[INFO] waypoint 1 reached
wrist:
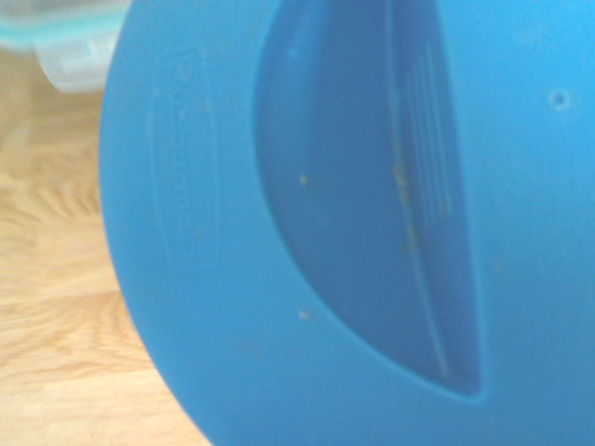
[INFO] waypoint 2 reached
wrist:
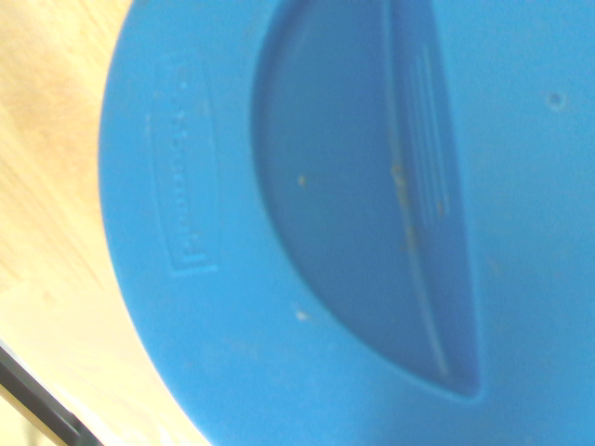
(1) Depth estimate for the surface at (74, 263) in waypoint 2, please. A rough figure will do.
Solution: 38 centimetres.
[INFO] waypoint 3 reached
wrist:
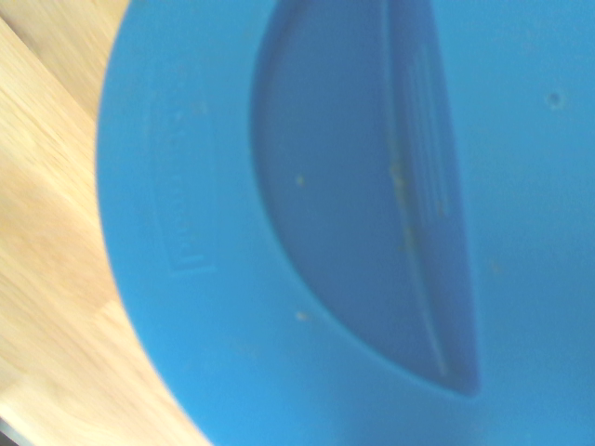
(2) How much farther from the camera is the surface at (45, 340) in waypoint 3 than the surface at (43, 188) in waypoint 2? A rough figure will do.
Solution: 6 centimetres.
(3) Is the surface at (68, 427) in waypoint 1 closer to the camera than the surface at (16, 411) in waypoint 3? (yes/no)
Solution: Yes.
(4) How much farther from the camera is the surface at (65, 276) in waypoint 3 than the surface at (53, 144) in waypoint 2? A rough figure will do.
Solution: 5 centimetres.
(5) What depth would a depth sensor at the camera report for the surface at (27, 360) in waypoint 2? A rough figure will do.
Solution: 42 centimetres.
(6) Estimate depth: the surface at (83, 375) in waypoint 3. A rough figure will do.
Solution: 43 centimetres.
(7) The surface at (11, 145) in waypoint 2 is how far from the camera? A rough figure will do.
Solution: 34 centimetres.
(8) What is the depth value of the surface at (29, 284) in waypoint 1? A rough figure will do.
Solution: 36 centimetres.
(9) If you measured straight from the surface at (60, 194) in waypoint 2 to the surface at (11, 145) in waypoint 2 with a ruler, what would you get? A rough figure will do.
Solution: 4 centimetres.
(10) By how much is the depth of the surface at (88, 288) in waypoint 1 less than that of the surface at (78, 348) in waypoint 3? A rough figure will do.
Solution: 6 centimetres.
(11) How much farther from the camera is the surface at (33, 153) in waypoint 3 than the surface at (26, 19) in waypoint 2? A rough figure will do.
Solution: 6 centimetres.
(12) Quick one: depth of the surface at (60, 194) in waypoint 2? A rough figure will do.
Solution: 36 centimetres.
